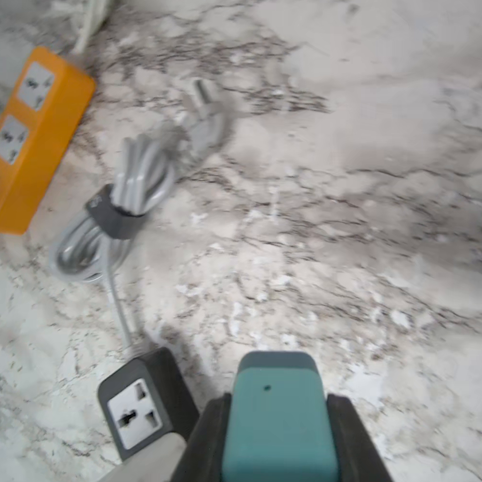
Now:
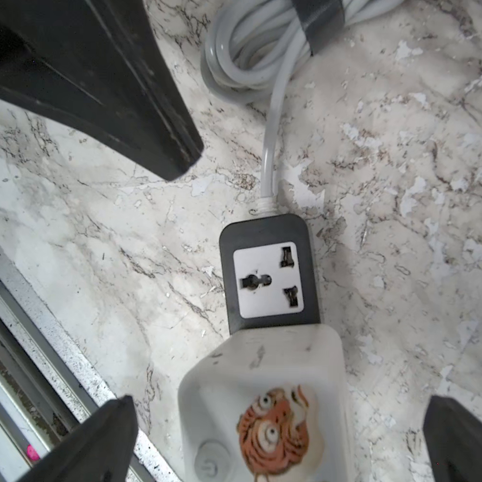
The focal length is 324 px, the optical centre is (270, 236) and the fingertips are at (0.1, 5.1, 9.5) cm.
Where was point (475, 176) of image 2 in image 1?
[270, 286]
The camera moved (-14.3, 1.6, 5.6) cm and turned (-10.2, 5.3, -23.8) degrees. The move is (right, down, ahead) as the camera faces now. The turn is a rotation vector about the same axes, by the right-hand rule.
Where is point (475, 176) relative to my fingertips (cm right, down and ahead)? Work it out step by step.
In image 1: (270, 286)
Lens distortion: small
Corrected for the turn = (270, 286) rotated by (10.2, -5.3, 23.8) degrees = (233, 219)
Shift in x = 233 - 475 = -242 px
Pixels from centre = 233 - 270 = -37 px
Depth = (focal length * move right - pixels from centre * move ahead) / shift = (324 * (-14.3) - (-37) * 5.6) / (-242) = (-4633.2 - (-207.2)) / (-242) = -4426 / (-242) = 18.3 cm
Right of the camera ~ 11.6 cm
Down from the camera ~ -3.1 cm
Offset = (right, down, depth) - fingertips = (11.6, -3.1, 18.3) - (0.1, 5.1, 9.5) = (11.5, -8.2, 8.8) cm
Between the fingers? no
